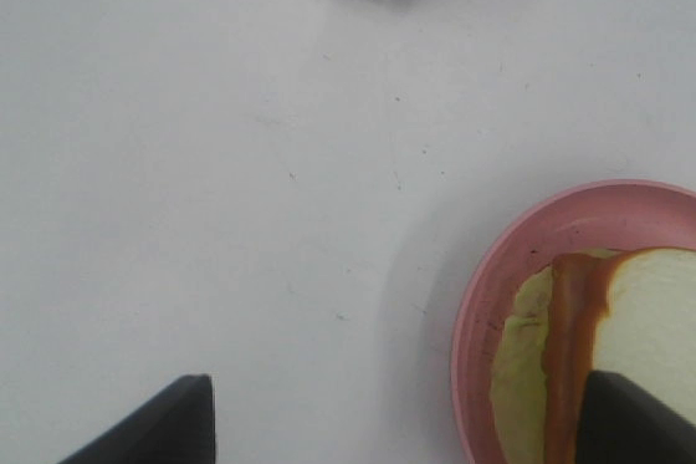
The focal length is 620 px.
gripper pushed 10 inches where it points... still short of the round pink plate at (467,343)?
No.
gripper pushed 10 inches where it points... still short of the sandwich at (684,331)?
No.
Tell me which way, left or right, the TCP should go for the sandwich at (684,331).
Right.
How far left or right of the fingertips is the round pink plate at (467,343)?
1.6 inches to the right.
